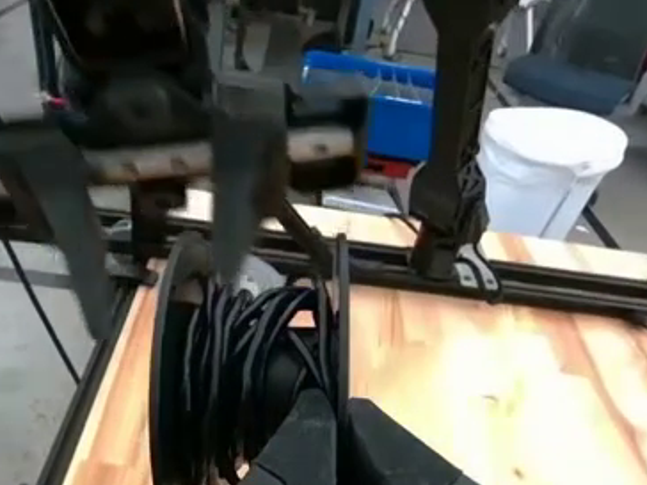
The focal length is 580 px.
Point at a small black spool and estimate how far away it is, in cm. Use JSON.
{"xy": [217, 409], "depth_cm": 11.6}
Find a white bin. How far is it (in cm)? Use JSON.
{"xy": [553, 148], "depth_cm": 168.0}
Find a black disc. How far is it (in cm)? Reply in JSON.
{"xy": [189, 258], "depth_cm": 12.5}
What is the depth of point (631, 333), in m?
0.728
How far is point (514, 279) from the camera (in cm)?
77.2
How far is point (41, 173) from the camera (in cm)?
20.9
